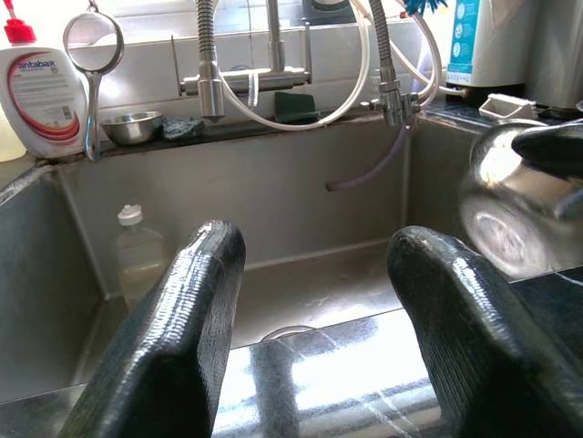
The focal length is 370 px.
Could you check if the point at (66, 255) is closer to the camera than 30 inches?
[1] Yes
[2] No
1
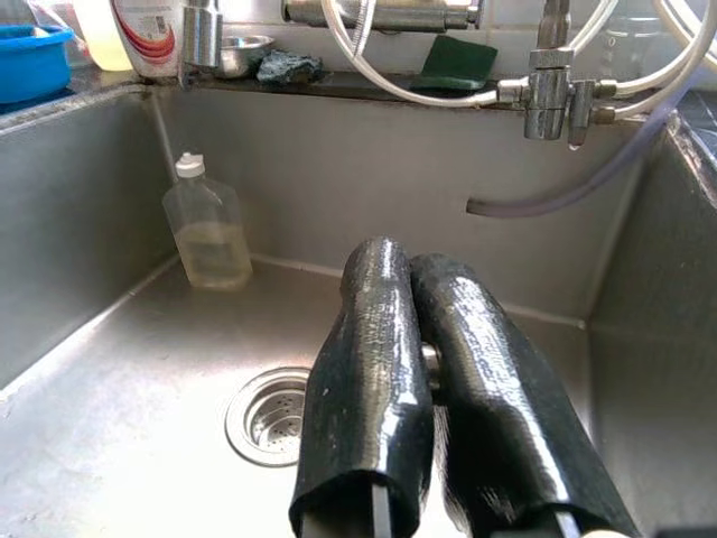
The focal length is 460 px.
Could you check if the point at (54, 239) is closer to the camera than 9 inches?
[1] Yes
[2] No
2
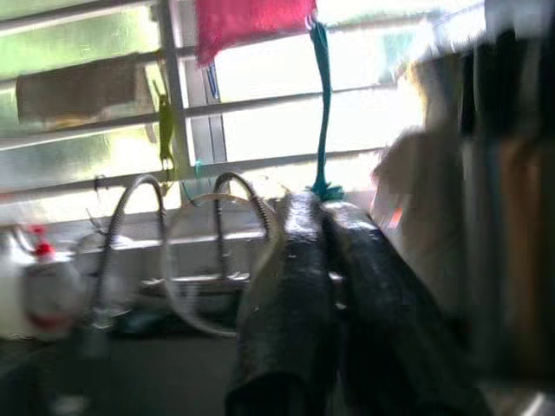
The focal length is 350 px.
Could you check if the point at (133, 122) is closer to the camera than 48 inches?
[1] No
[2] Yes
2
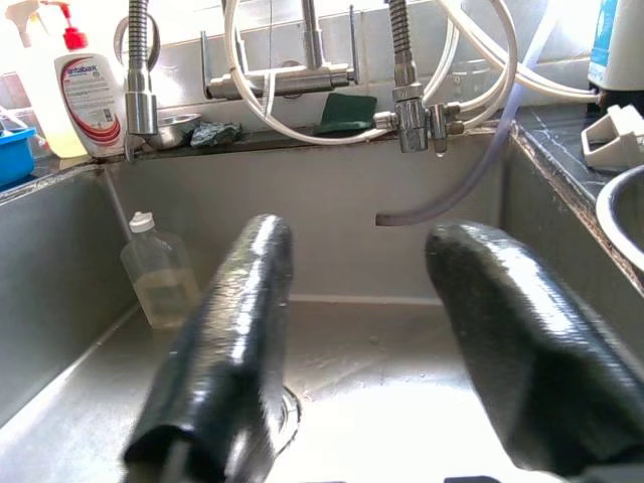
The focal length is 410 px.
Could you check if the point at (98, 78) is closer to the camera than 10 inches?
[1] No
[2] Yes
1
